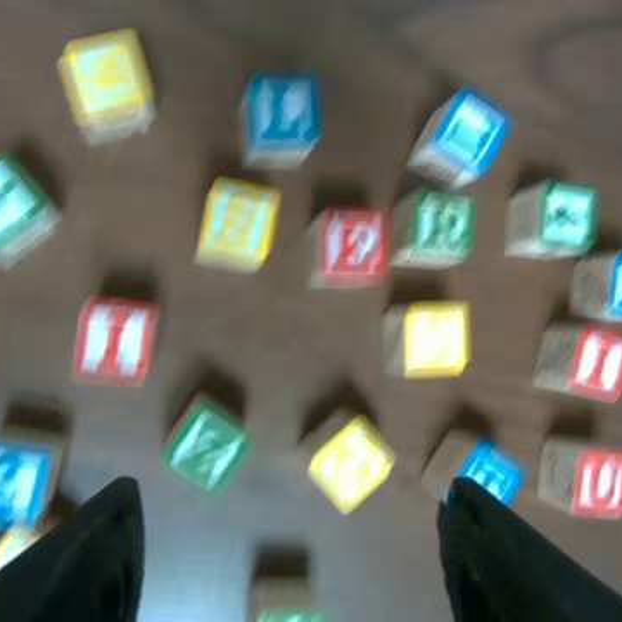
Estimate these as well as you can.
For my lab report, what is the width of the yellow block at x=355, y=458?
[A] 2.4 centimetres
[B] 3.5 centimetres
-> [B] 3.5 centimetres
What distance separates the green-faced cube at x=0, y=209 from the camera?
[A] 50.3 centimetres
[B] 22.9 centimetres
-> [B] 22.9 centimetres
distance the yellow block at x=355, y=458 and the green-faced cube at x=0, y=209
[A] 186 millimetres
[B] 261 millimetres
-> [A] 186 millimetres
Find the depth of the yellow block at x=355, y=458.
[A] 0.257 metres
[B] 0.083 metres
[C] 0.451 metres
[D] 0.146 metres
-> [A] 0.257 metres
